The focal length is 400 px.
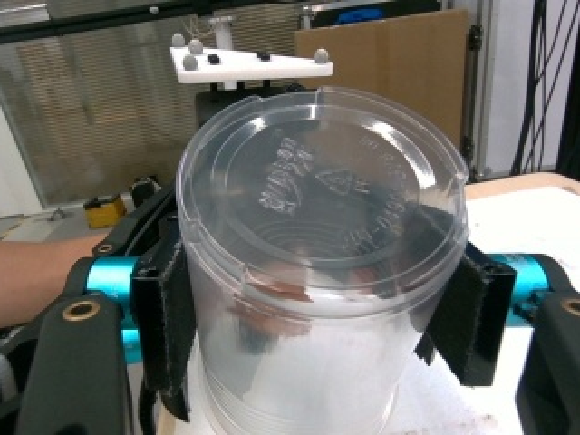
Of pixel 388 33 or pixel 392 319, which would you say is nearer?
pixel 392 319

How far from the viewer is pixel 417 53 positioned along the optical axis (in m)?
1.809

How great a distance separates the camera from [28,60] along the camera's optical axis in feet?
6.661

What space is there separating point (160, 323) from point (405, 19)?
6.385 feet

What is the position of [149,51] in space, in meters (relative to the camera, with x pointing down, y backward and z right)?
(-0.905, -2.091, -0.767)

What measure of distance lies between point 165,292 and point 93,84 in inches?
95.90

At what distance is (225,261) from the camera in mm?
76

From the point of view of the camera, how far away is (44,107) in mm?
2151

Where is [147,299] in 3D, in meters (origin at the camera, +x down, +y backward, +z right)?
(0.017, -0.078, -0.029)

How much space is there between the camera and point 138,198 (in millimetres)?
2295

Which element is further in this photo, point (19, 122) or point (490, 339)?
point (19, 122)

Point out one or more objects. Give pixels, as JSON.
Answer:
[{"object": "clear plastic cup", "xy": [318, 272]}]

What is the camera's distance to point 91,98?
2.158 metres

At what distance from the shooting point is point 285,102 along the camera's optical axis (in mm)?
106

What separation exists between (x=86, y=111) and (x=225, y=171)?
97.47 inches

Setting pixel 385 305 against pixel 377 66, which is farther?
pixel 377 66

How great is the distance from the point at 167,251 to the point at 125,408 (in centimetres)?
4.2

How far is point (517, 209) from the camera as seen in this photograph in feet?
1.717
